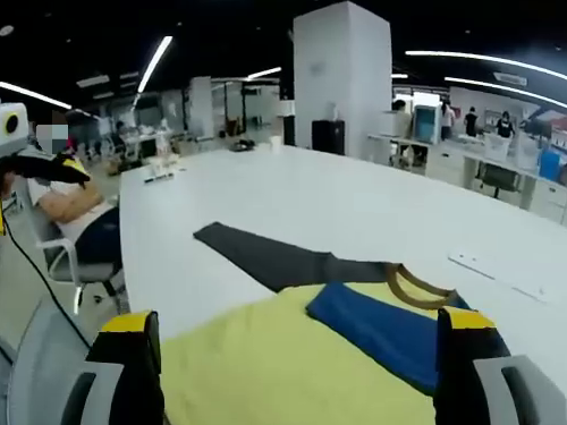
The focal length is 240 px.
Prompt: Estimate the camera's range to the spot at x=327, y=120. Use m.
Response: about 2.675 metres

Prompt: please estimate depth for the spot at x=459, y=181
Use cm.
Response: about 184.9 centimetres

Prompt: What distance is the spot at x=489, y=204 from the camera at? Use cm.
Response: about 66.7 centimetres

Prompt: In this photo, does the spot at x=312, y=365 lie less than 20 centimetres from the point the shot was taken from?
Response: no

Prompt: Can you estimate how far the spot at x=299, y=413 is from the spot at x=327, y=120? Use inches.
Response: about 112.3 inches

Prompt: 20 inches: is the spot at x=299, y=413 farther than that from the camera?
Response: no

